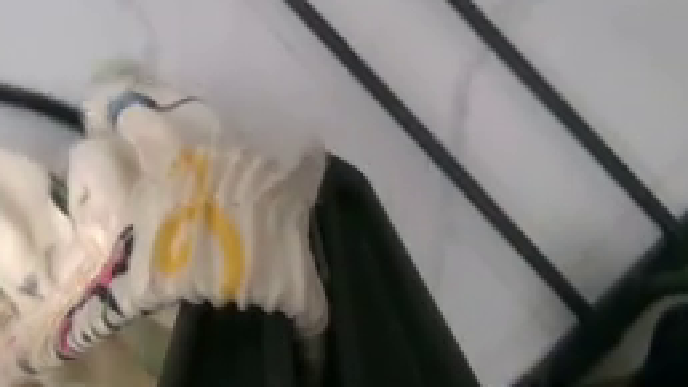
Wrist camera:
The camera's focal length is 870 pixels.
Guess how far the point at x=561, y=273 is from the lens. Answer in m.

0.993 meters

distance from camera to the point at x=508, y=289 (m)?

0.978 meters

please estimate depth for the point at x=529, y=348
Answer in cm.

97.6 centimeters

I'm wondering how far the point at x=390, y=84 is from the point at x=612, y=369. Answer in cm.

38.6 centimeters

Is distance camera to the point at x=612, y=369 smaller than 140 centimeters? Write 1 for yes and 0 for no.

1

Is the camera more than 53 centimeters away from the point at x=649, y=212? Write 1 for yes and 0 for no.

1

